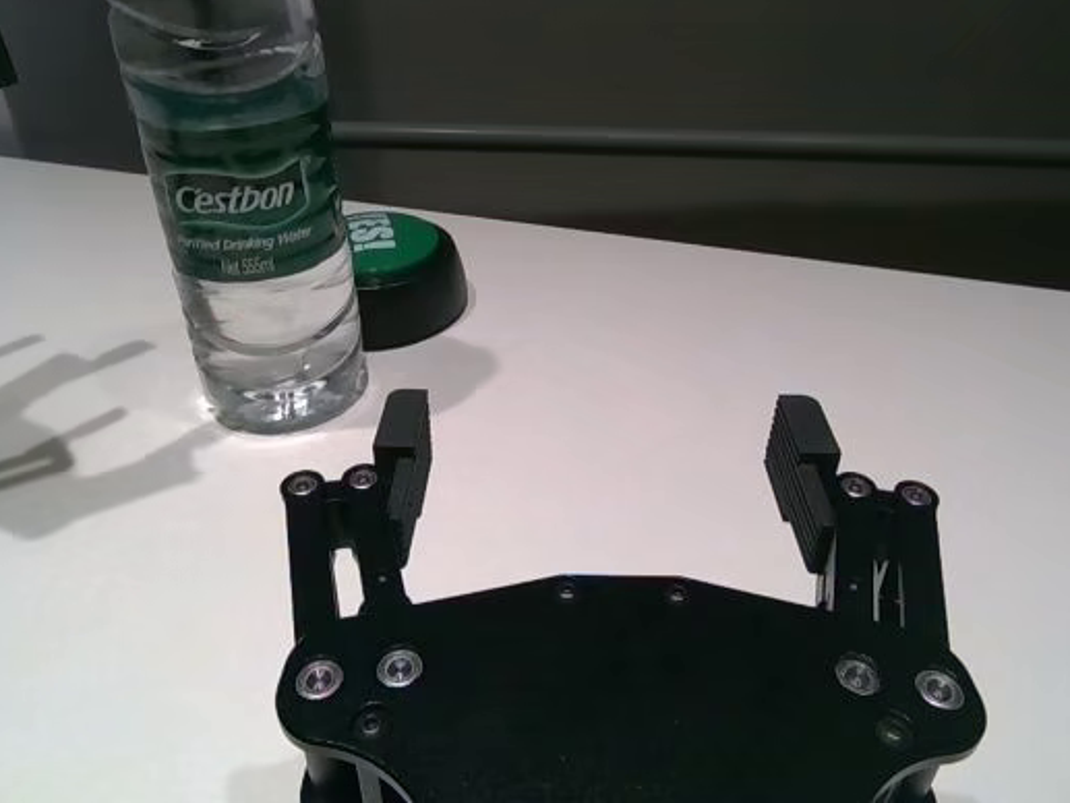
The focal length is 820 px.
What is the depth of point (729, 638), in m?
0.105
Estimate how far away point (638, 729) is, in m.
0.094
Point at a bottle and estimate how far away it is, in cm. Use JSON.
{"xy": [214, 25], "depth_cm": 23.3}
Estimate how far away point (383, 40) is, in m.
0.890
